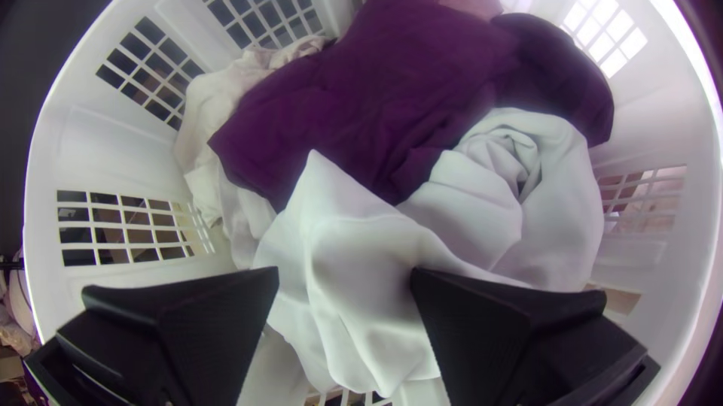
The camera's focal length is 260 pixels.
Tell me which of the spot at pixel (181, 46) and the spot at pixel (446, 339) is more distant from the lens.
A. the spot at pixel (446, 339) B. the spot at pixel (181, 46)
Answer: B.
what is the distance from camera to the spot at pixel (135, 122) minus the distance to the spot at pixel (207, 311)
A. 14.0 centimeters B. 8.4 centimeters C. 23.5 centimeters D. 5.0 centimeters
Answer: A.
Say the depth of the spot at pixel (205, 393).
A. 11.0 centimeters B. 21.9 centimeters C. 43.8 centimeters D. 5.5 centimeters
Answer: D.
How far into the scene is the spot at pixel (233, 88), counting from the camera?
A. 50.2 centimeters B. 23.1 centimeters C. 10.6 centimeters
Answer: B.
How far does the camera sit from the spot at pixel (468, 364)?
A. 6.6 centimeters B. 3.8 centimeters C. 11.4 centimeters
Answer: A.
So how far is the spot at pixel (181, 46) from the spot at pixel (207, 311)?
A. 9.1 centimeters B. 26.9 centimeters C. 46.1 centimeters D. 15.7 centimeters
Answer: B.
